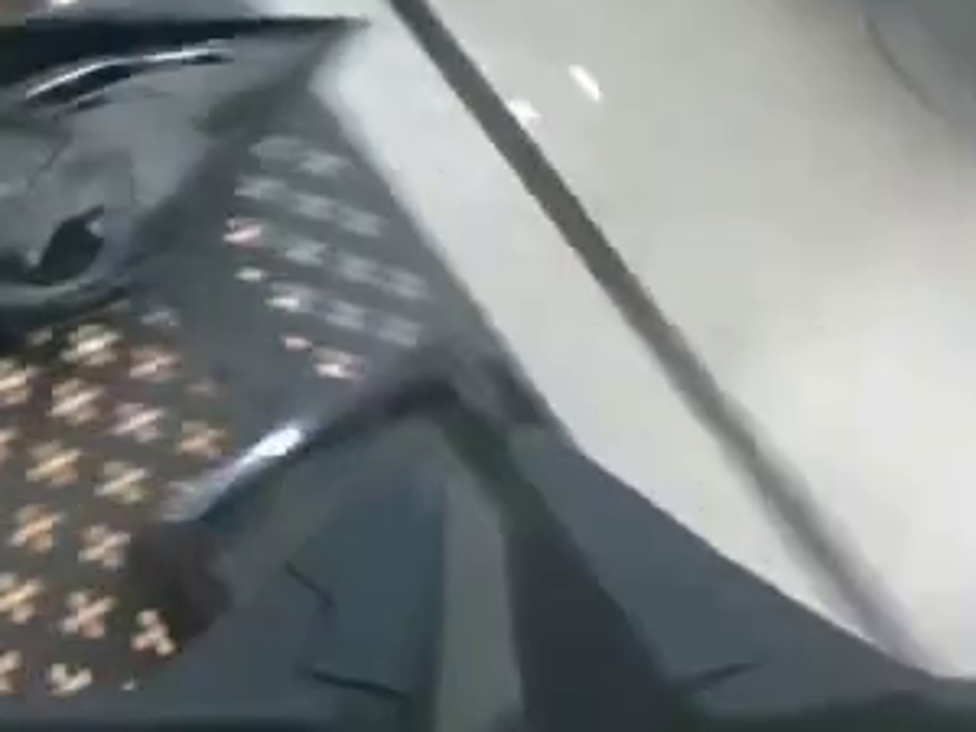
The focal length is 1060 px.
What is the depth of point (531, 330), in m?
1.467
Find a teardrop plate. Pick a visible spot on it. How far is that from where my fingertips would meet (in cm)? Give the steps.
Where the fingertips would meet: at (484, 473), depth ≈ 10.9 cm
Teardrop plate: at (73, 141), depth ≈ 17.8 cm
Ahead = object depth - fingertip depth = 17.8 - 10.9 = 6.9 cm
Right of the fingertips ≈ -6.2 cm
Down from the fingertips ≈ -4.4 cm
Total distance = √(ahead² + right² + down²) = √(6.9² + (-6.2)² + (-4.4)²) = 10.3 cm
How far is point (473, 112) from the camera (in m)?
1.632
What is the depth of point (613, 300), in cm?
155.3
